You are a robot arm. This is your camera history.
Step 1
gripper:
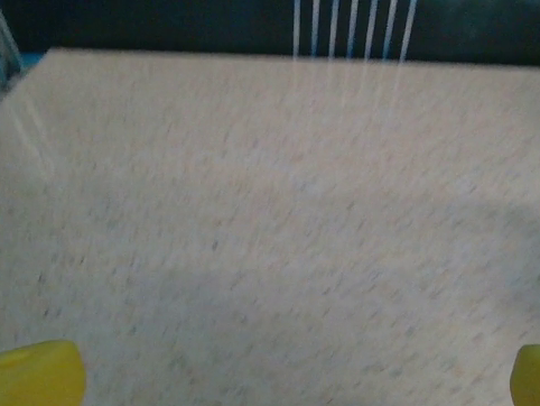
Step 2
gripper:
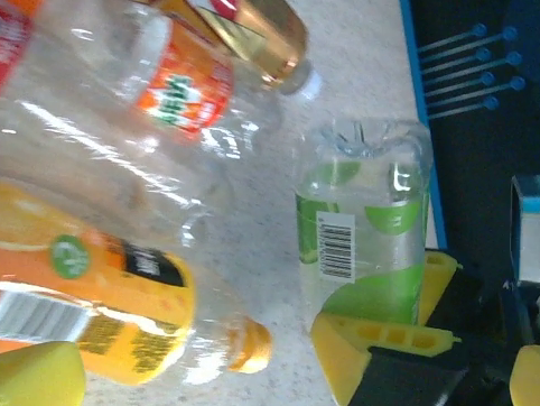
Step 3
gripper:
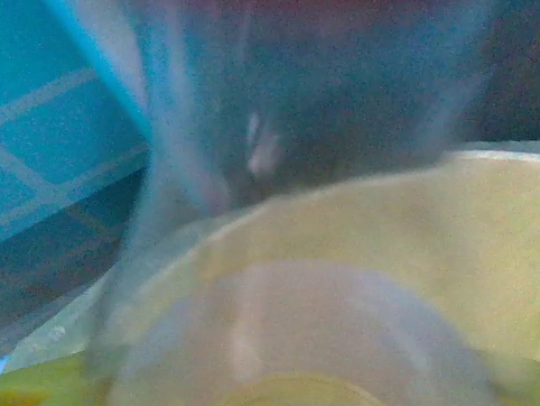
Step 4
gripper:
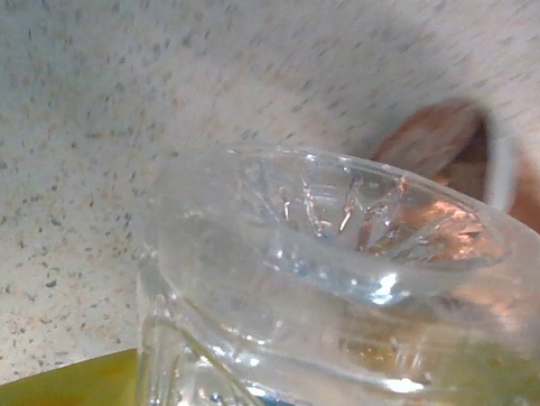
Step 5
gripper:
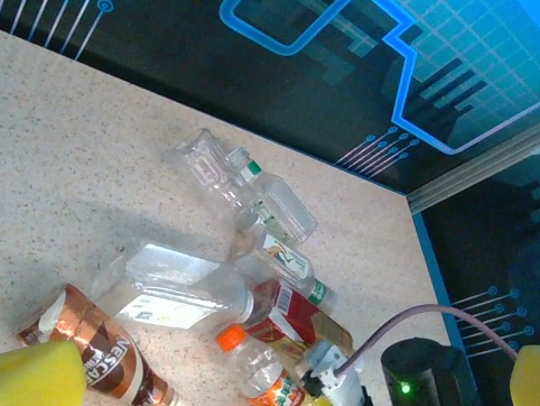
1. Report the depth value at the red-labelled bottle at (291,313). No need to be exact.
Depth: 51 cm.
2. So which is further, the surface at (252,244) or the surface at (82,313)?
Farther: the surface at (252,244)
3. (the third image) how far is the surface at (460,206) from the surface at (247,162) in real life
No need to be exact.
Just about 7 cm.
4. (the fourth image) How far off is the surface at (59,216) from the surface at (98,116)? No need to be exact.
4 cm or so.
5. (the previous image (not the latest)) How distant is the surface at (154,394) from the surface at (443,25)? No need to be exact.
Approximately 19 cm.
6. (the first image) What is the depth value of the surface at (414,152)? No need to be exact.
I'd say 34 cm.
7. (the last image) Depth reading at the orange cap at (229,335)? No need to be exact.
That's 49 cm.
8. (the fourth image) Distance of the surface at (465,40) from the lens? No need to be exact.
19 cm from the camera.
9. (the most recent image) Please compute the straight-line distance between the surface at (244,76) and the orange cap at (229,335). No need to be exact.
My estimate is 37 cm.
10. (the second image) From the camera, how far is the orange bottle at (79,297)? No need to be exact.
Its depth is about 16 cm.
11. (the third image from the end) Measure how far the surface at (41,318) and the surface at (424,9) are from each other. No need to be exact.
approx 20 cm
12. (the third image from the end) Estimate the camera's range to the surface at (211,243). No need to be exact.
Estimated at 12 cm.
